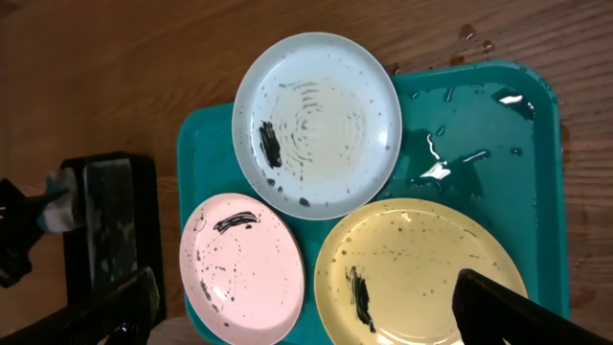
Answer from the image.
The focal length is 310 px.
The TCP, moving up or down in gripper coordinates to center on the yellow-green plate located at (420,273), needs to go 139 mm down.
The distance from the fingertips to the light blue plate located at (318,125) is 247 mm.
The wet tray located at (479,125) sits 247 mm from the gripper's fingertips.
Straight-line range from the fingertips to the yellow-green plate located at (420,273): 236 mm.
